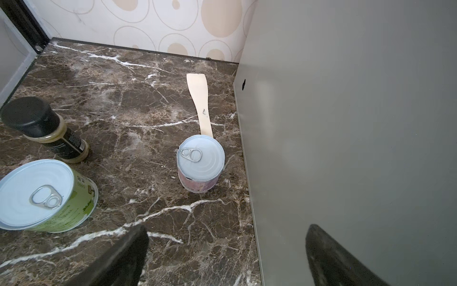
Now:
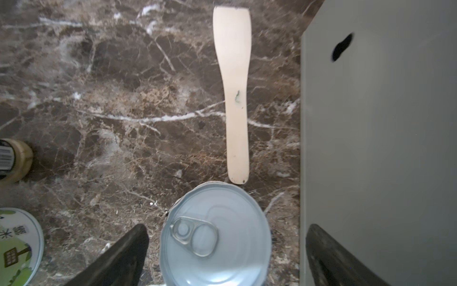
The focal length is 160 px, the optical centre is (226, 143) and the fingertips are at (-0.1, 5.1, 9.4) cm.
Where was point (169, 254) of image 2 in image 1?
[180, 162]
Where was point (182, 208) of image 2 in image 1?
[184, 144]
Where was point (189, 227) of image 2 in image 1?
[189, 151]
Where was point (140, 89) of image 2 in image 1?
[150, 112]
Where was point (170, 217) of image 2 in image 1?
[180, 148]
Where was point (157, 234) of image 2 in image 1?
[167, 181]
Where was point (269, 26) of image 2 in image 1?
[216, 81]
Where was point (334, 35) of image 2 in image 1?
[241, 81]
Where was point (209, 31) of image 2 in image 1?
[185, 84]
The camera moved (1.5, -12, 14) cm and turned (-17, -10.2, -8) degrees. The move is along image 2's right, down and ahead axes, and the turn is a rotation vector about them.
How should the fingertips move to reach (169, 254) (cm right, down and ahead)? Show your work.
In image 1: (180, 162)
Lens distortion: small
Without the rotation = (180, 162) rotated by (17, 10.2, 8) degrees = (210, 110)
Parallax in y = 110 - 254 = -144 px
Pixels from centre = 110 - 143 = -33 px
Depth = (focal length * move down - pixels from centre * move ahead) / parallax = (160 * (-12) - (-33) * 14) / (-144) = (-1920 - (-462)) / (-144) = -1458 / (-144) = 10.1 cm
Right of the camera ≈ -3.6 cm
Down from the camera ≈ 6.6 cm
From the fingertips = (right, down, depth) - fingertips = (-3.6, 6.6, 10.1) - (-0.1, 5.1, 9.4) = (-3.5, 1.5, 0.7) cm
Between the fingers? maybe
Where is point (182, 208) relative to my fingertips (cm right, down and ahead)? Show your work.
In image 1: (184, 144)
Lens distortion: small
Without the rotation = (184, 144) rotated by (17, 10.2, 8) degrees = (216, 92)
Parallax in y = 92 - 208 = -116 px
Pixels from centre = 92 - 143 = -51 px
Depth = (focal length * move down - pixels from centre * move ahead) / parallax = (160 * (-12) - (-51) * 14) / (-116) = (-1920 - (-714)) / (-116) = -1206 / (-116) = 10.4 cm
Right of the camera ≈ -2.8 cm
Down from the camera ≈ 3.9 cm
From the fingertips = (right, down, depth) - fingertips = (-2.8, 3.9, 10.4) - (-0.1, 5.1, 9.4) = (-2.7, -1.2, 1.0) cm
Between the fingers? maybe
